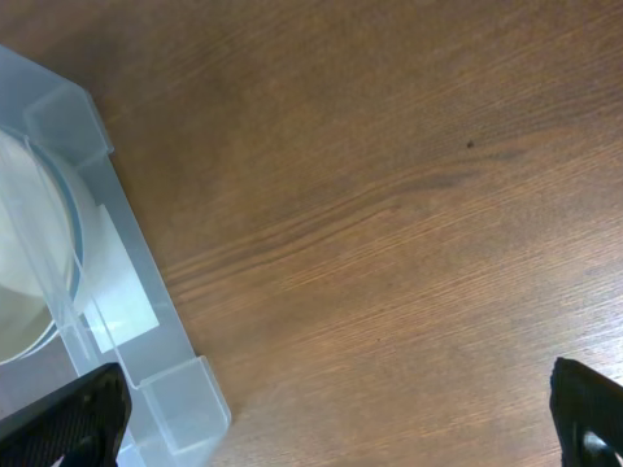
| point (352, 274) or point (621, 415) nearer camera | point (621, 415) |
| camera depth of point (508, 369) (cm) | 31.9 |
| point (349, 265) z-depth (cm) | 34.6 |
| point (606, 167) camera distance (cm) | 29.4 |
